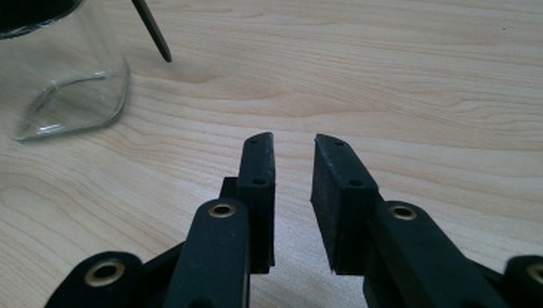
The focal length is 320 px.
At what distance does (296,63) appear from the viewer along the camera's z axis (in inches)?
8.99

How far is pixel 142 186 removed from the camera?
0.166 m

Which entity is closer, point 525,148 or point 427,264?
point 427,264

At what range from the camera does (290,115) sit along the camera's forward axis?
192 millimetres

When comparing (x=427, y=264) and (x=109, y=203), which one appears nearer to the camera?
(x=427, y=264)

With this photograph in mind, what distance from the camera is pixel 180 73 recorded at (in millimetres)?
233

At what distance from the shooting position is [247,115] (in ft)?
0.642

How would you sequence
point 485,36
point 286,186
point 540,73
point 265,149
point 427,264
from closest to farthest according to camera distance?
point 427,264 < point 265,149 < point 286,186 < point 540,73 < point 485,36

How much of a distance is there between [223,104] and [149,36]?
12.7 centimetres

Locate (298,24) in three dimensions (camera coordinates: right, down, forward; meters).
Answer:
(0.022, -0.107, 0.267)

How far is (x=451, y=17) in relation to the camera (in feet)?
0.833

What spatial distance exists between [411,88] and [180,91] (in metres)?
0.149

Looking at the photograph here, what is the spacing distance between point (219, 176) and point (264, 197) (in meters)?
0.093

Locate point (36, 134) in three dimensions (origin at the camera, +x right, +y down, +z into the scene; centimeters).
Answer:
(-14.9, -1.2, 20.2)

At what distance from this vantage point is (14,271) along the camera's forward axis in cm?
14.0

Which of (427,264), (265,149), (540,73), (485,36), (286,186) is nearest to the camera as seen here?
(427,264)

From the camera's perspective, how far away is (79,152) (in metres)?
0.187

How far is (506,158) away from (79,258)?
204 mm

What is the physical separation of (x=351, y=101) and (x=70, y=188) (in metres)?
0.164

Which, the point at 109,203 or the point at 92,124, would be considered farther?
the point at 92,124

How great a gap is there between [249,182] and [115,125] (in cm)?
15.6

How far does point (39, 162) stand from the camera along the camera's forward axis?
18.4 centimetres

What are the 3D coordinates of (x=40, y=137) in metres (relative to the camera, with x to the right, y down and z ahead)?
(-0.144, -0.010, 0.199)
